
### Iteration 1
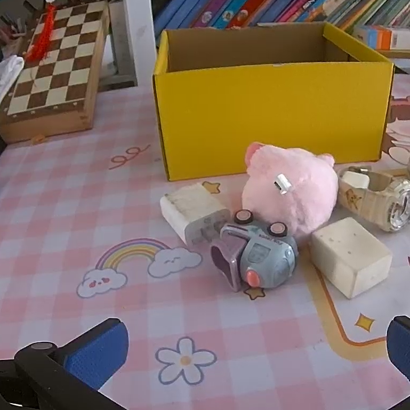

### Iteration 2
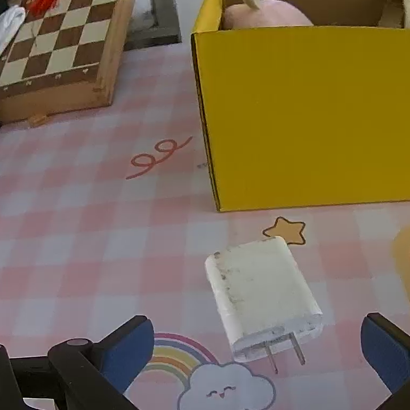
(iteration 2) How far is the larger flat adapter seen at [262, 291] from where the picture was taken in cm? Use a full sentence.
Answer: From the lens, the larger flat adapter seen at [262, 291] is about 17.7 cm away.
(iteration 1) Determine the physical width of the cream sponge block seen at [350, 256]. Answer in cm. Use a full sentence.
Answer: To grasp the cream sponge block seen at [350, 256], the gripper must open about 6.1 cm.
